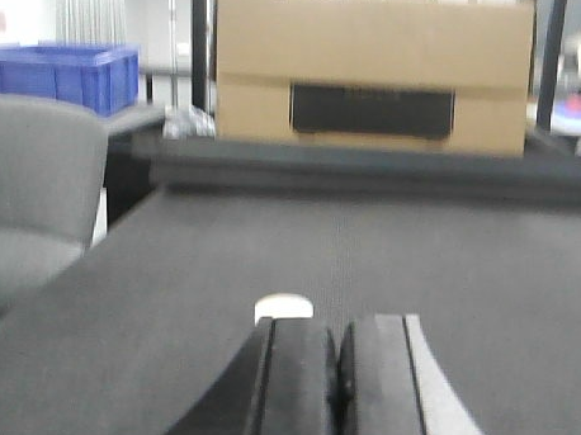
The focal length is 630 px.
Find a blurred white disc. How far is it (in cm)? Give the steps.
Location: (282, 306)
Endpoints: (255, 310), (312, 303)
Size in pixels = √((312 - 255)² + (310 - 303)²) = 57 px
Real size ≈ 5.2 cm
Depth = focal length × real size / size in pixels = 630 × 5.2 / 57 = 57.5 cm
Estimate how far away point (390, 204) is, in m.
0.906
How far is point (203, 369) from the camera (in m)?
0.457
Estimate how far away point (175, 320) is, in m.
0.531
